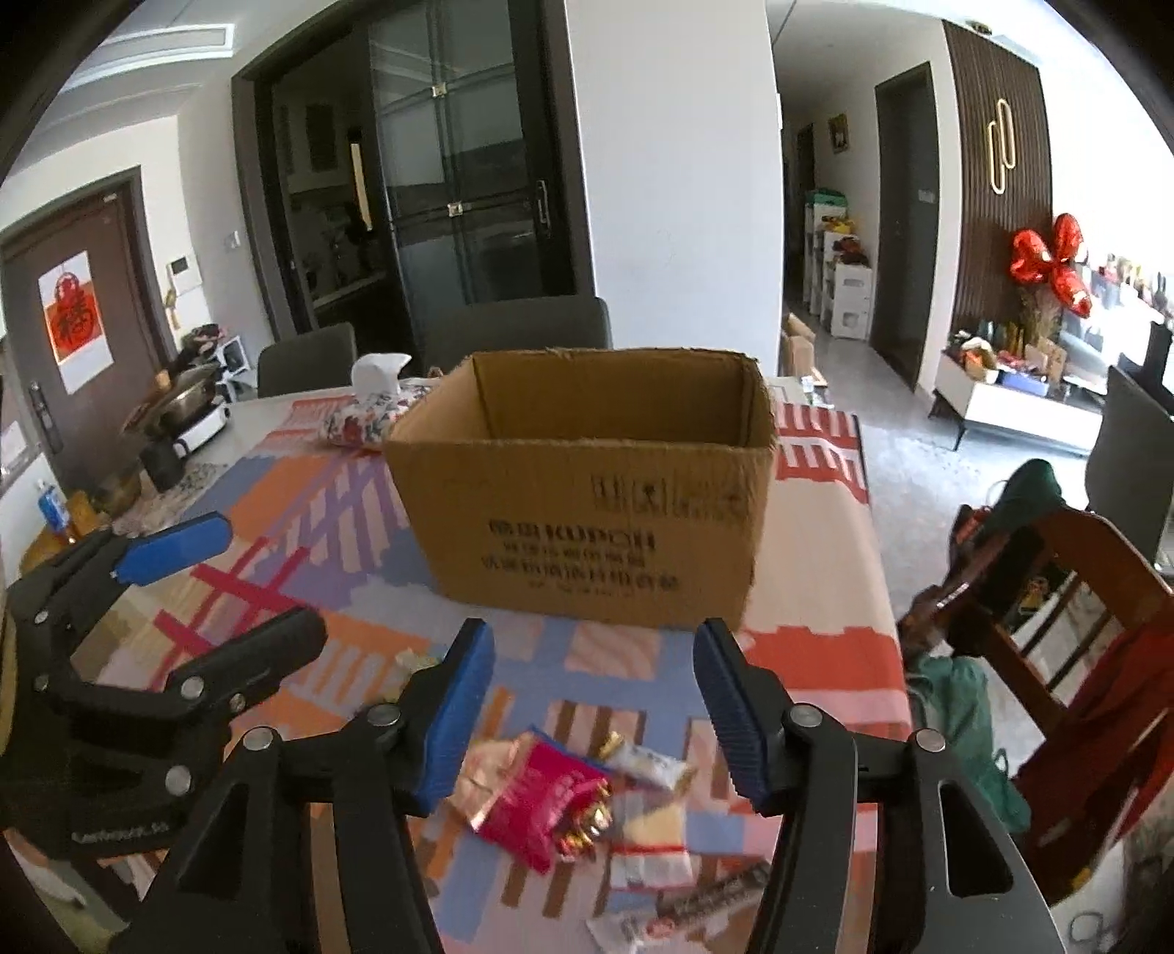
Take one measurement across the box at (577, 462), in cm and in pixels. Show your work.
Real size ≈ 20.3 cm
Edges: (565, 615), (587, 351)
Size in the image = √((587 - 565)² + (615 - 351)²) = 265 px
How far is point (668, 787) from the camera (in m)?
0.211
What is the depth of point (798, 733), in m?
0.069
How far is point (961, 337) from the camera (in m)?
1.565
